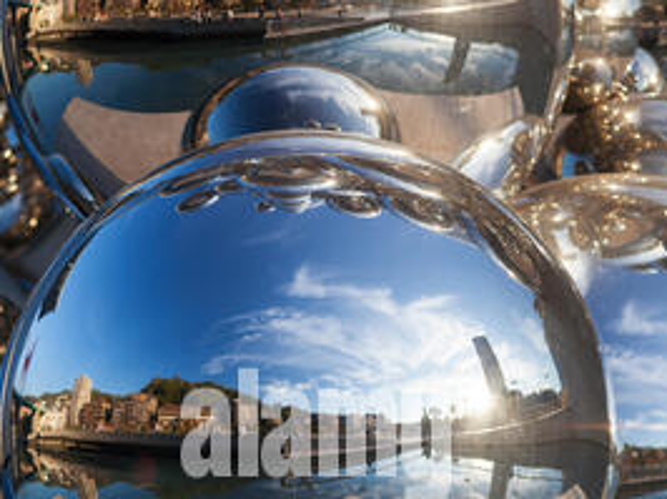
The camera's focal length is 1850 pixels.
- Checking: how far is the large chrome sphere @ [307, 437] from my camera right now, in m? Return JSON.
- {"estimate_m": 2.926}
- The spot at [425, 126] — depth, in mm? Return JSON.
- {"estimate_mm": 3849}
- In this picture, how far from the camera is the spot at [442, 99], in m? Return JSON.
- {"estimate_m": 3.764}
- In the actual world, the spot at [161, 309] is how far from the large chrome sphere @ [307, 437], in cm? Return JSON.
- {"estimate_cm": 33.0}
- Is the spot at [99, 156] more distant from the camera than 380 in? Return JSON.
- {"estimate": false}
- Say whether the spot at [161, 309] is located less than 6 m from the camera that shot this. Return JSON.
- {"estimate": true}
